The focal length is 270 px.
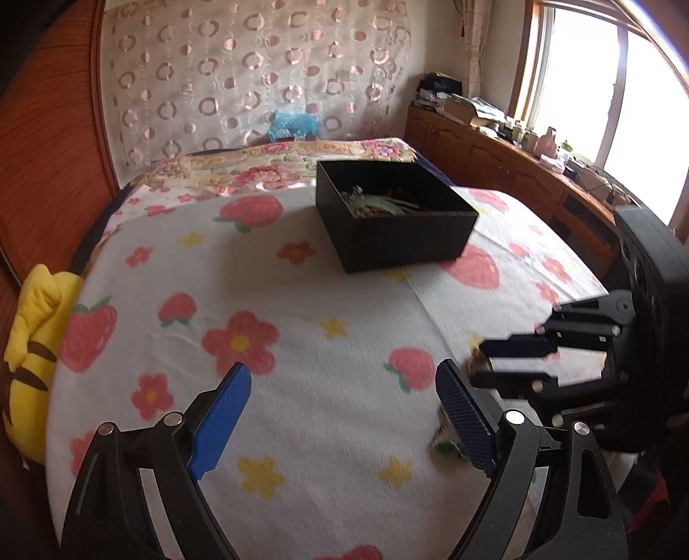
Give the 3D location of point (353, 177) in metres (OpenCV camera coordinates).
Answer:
(0.011, -0.133, 0.285)

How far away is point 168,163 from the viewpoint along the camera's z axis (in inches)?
38.62

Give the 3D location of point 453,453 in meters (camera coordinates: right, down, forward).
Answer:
(0.066, 0.097, 0.129)

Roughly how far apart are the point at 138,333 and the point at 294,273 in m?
0.143

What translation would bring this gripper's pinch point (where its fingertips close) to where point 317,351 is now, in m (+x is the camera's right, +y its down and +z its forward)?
(-0.018, 0.004, 0.042)

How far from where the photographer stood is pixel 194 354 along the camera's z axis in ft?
0.520

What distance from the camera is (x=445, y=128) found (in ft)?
5.115

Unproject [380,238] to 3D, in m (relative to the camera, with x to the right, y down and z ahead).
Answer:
(0.029, -0.043, 0.204)

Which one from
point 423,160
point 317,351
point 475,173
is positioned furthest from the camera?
point 475,173

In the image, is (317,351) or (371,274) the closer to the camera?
(317,351)

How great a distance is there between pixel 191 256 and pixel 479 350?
10.41 inches

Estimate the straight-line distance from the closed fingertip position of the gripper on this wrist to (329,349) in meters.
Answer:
0.045

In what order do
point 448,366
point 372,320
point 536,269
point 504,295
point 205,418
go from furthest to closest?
point 536,269 > point 504,295 > point 372,320 > point 448,366 > point 205,418

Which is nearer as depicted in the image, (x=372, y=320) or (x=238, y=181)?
(x=372, y=320)

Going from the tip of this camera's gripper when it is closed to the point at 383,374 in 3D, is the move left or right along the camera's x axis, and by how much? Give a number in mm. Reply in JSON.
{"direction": "right", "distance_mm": 26}

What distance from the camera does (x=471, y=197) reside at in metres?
0.379

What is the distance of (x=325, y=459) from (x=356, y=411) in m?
0.035

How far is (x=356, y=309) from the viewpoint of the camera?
0.657 ft

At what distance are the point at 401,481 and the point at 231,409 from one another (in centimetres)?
10.1

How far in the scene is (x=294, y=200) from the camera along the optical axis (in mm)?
306

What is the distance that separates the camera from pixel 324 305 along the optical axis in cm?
20.0

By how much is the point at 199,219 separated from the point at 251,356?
0.197 meters

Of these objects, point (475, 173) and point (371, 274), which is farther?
point (475, 173)

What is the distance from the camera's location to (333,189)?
0.726 feet

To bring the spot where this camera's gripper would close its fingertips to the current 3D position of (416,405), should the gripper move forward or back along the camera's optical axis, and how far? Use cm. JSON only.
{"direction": "forward", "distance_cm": 2.1}

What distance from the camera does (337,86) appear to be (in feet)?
5.111

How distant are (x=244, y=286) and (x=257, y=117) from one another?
6.434ft
